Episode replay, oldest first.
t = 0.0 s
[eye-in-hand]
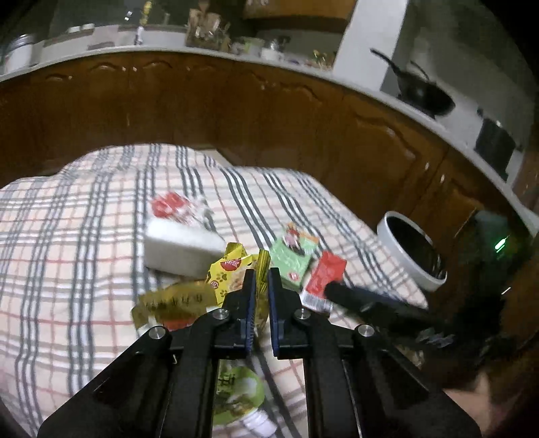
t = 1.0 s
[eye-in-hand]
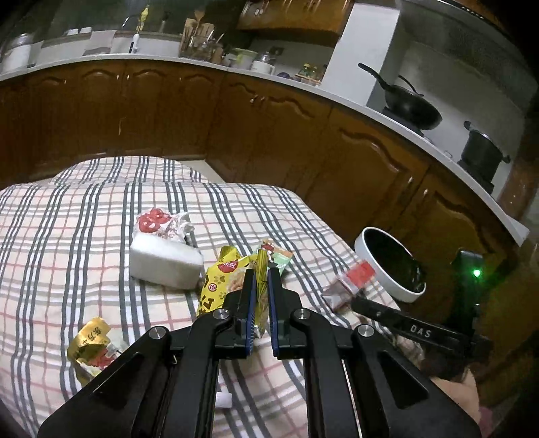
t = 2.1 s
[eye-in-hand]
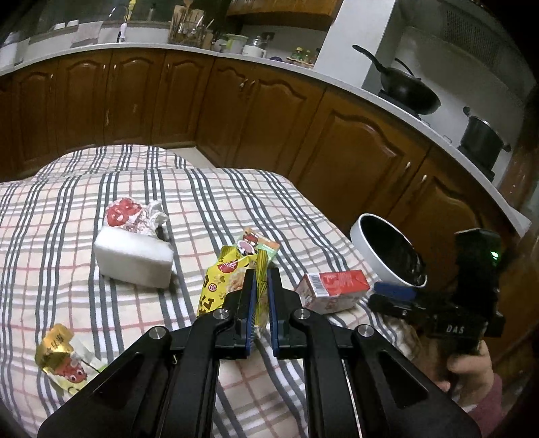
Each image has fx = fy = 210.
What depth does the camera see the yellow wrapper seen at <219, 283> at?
0.136 m
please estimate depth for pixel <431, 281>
0.545 m
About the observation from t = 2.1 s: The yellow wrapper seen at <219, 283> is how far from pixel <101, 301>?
0.136 m
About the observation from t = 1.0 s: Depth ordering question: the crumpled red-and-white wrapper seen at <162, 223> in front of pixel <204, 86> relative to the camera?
yes
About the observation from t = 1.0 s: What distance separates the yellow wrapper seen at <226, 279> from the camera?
0.141 m
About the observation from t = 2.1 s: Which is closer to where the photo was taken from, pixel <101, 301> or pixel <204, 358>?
pixel <204, 358>
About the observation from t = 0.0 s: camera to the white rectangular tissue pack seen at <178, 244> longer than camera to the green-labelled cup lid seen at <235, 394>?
yes
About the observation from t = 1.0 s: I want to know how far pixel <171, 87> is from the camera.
1.039 m
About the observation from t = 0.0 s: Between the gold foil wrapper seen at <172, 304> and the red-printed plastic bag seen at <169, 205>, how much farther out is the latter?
0.077 m
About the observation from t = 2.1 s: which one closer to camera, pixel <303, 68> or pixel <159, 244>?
pixel <159, 244>
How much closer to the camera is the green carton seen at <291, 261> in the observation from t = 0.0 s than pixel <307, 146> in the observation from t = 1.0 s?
0.644 m
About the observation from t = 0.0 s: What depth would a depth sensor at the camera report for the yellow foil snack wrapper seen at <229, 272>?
0.145 m
